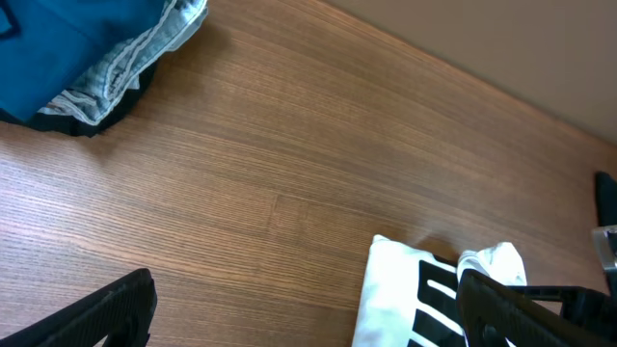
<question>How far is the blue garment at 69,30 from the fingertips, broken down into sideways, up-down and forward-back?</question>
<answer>Left 16.1 cm, then up 6.7 cm, then forward 15.9 cm.</answer>
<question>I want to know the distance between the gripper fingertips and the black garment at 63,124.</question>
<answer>Approximately 27.4 cm.</answer>
